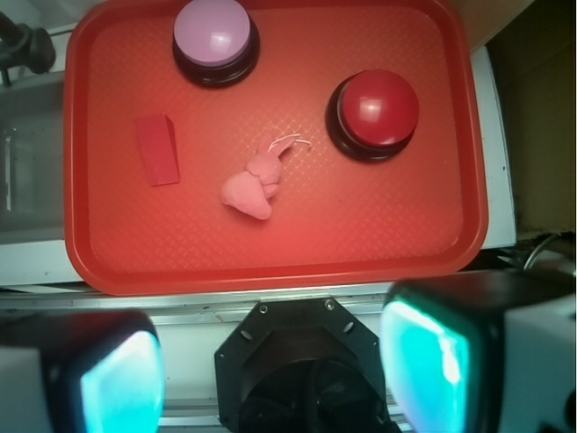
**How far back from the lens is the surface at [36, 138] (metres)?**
0.302 m

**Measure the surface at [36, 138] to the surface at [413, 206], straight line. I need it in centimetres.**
40.5 cm

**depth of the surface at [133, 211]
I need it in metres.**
0.291 m

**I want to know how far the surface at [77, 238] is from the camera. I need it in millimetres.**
279 mm

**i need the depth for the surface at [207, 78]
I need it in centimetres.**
28.9 cm

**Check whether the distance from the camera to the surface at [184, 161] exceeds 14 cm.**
yes

